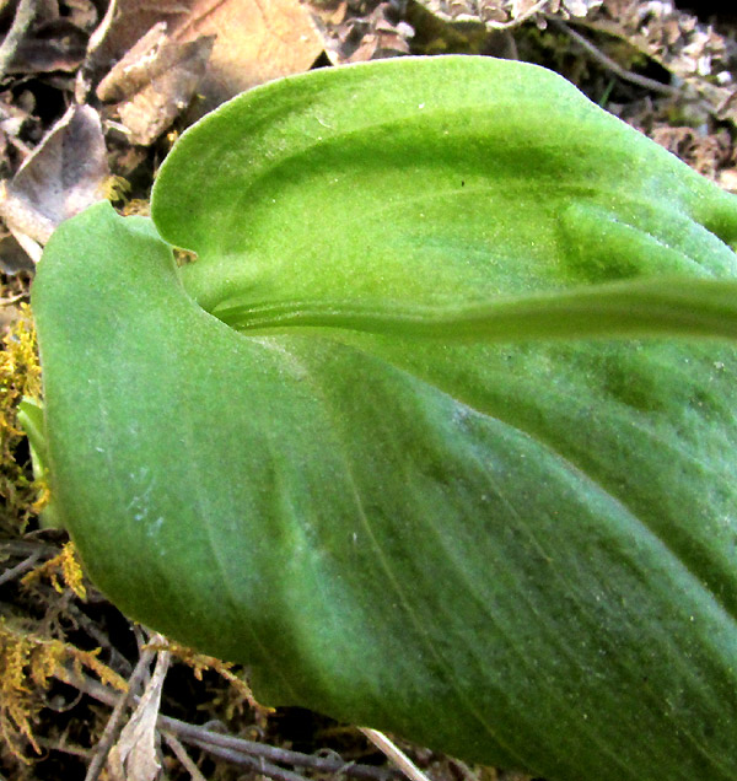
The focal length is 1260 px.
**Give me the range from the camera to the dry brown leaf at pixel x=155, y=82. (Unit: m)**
Around 0.194 m

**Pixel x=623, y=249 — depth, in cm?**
Around 14.0 cm

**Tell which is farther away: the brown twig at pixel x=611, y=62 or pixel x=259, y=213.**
The brown twig at pixel x=611, y=62

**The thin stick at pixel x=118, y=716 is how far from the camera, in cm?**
Around 16.7 cm

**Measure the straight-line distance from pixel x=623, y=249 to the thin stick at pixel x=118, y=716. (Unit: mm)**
Around 89 mm

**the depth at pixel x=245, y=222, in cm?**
Around 15.6 cm

